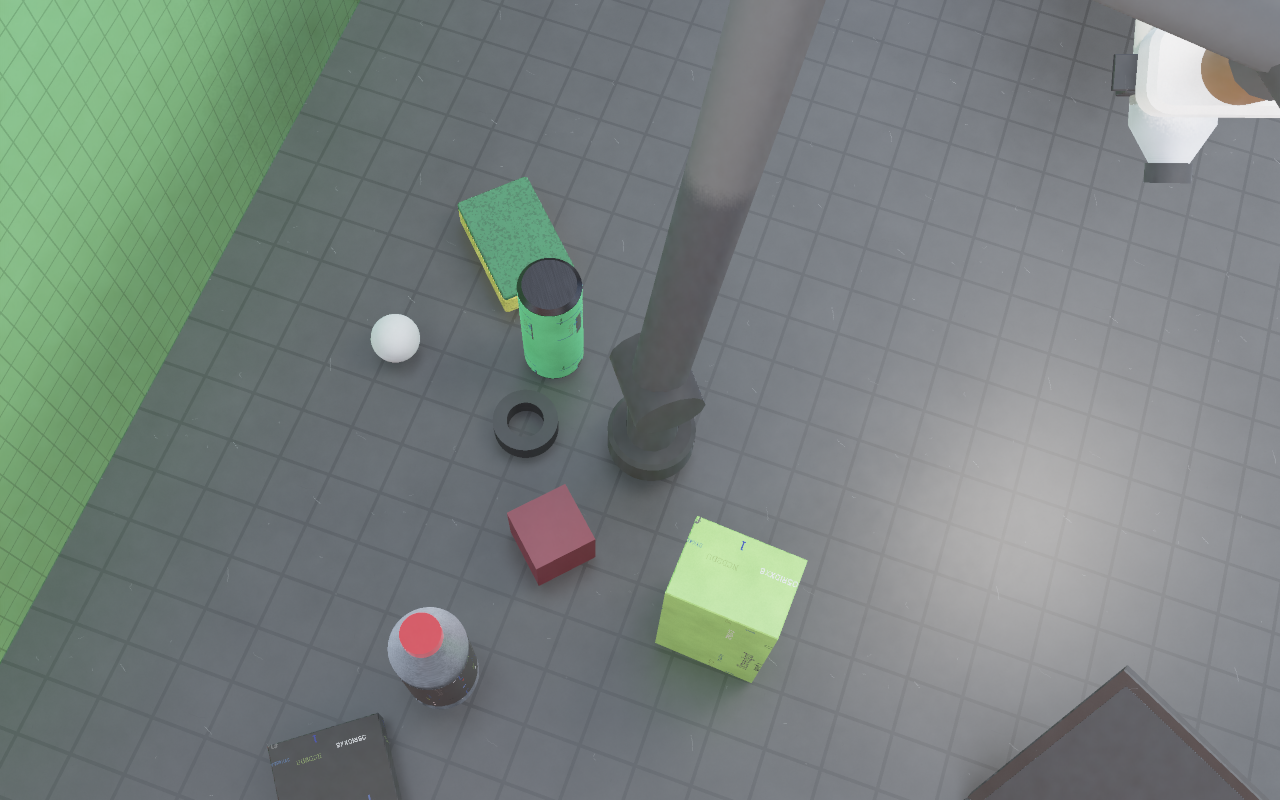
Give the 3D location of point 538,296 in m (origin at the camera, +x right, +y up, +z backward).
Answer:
(-0.081, 0.083, -1.048)

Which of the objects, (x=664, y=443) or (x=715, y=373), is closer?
(x=664, y=443)

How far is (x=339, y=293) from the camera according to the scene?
1192mm

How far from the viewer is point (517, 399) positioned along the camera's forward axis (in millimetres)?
1138

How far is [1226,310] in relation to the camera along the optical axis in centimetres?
121.4

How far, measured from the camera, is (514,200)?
1.20 m

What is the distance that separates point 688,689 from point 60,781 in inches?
19.62

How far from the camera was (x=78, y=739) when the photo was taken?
3.398 ft

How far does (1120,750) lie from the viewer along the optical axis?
0.94 meters

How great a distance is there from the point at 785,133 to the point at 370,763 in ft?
2.28

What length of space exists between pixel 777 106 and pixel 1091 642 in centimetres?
62.6

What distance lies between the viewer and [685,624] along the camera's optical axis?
0.98 m

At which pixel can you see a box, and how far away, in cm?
(728, 599), 92.3 cm

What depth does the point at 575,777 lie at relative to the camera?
1.04 m

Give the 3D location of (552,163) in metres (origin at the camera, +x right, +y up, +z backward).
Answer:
(-0.084, 0.226, -1.252)

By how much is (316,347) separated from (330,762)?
1.209 ft

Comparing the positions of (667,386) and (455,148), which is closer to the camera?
(667,386)

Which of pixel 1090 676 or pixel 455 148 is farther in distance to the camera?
pixel 455 148
